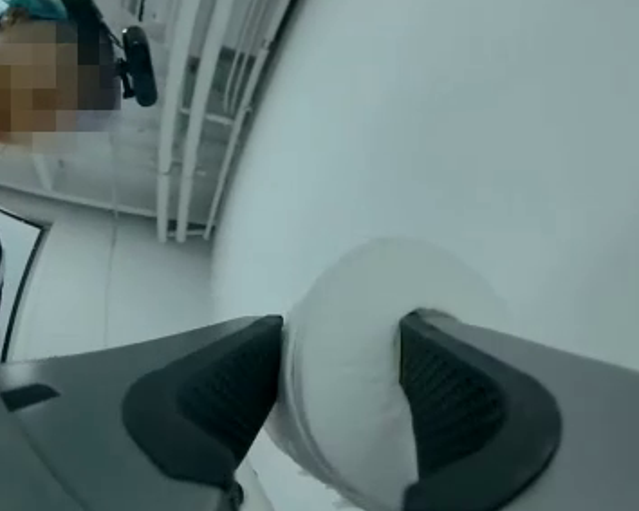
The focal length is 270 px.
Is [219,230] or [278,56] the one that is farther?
[219,230]

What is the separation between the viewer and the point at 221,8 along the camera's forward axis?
852 mm

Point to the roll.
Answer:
(349, 398)

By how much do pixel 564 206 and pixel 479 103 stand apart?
0.13 meters

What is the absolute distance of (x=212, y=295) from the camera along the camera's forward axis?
7.249ft

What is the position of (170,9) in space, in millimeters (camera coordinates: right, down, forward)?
(-770, -1122, 888)

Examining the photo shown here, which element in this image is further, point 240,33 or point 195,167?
point 195,167

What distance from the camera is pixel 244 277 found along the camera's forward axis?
3.624ft

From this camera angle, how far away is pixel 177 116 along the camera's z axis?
1.48 meters

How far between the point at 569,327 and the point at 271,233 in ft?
2.42

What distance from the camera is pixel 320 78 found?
57.8 centimetres

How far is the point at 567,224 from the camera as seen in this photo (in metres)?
0.15

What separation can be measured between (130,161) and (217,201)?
0.84m

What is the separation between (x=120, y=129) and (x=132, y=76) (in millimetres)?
1995

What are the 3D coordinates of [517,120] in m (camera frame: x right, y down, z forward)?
(0.170, -0.107, 0.178)

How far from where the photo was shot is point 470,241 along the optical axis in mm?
231

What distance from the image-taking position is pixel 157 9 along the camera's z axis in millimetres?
887

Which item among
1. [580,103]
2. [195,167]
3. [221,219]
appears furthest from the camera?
[221,219]
